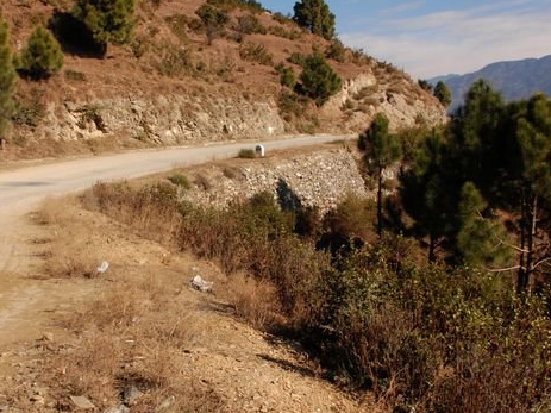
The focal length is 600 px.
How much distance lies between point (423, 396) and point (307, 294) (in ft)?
8.14

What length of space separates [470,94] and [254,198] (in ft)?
26.3

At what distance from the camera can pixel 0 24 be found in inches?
833

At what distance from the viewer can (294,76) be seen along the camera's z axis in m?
41.5

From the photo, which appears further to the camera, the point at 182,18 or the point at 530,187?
the point at 182,18

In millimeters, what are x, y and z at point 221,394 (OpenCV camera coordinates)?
(-428, 1488, 4702)

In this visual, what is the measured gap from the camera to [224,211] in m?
15.4

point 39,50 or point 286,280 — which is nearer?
point 286,280

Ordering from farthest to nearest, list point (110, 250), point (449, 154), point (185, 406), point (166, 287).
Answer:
point (449, 154) > point (110, 250) > point (166, 287) > point (185, 406)

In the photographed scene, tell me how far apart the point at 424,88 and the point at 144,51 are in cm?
3070

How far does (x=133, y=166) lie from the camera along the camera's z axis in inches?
780

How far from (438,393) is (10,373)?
3522 mm

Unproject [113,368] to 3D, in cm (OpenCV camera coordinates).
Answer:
(-136, 136, 493)

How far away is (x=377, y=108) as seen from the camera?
45.3m

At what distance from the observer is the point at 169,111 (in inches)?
1126

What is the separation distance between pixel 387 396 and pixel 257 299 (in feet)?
8.98

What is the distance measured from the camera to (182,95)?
99.4ft

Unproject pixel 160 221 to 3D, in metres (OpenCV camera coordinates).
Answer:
(-2.28, 0.30, 11.61)

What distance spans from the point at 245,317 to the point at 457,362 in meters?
2.70

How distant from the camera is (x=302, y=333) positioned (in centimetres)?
667

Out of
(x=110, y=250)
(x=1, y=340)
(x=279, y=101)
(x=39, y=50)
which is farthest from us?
(x=279, y=101)

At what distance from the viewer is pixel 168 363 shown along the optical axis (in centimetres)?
502

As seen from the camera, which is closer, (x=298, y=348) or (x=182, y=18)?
(x=298, y=348)
